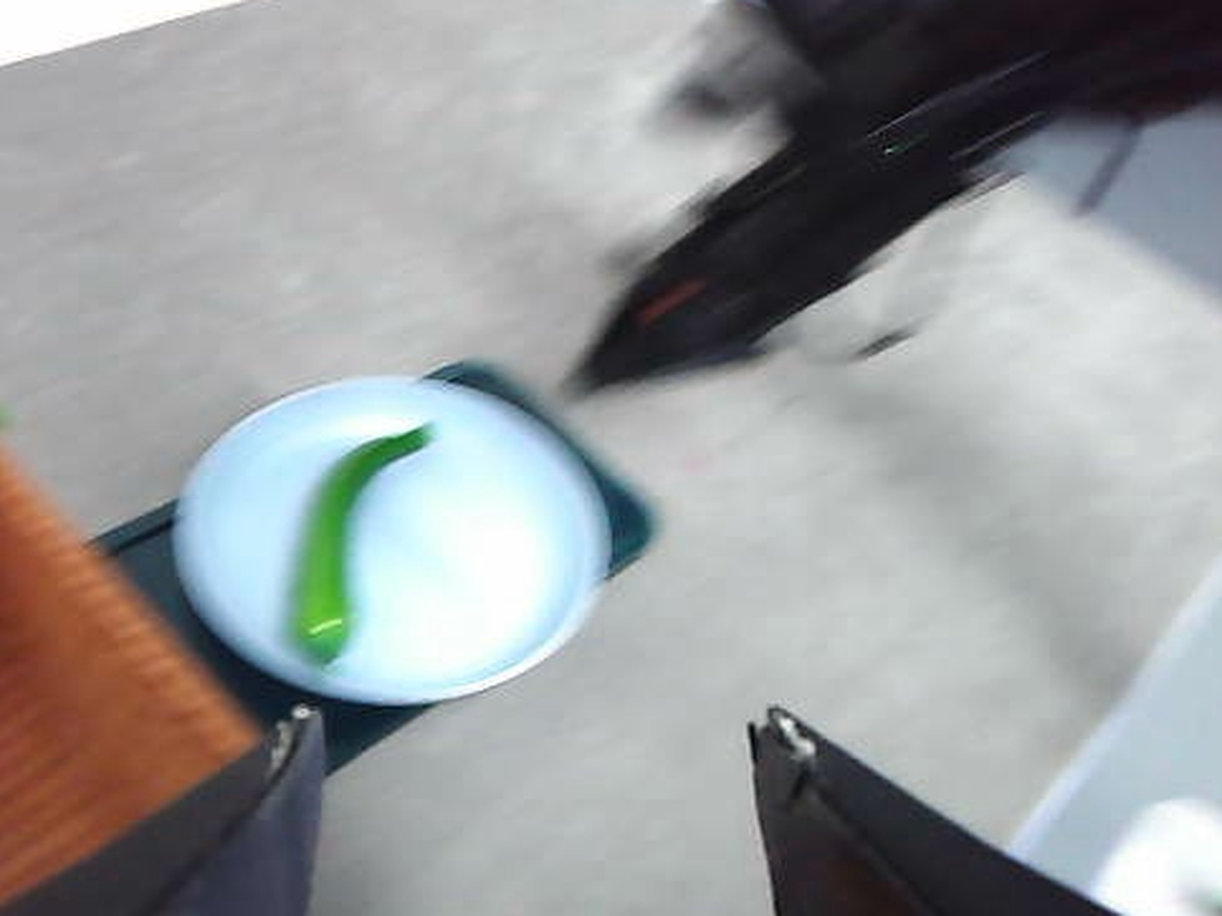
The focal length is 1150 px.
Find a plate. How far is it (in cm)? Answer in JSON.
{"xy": [481, 535], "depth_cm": 59.9}
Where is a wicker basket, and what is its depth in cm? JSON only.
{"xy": [94, 719], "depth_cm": 47.8}
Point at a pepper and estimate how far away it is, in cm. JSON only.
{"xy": [325, 623], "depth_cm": 52.0}
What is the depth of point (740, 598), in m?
0.609
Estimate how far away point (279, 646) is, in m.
0.530
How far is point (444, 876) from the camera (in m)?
0.483
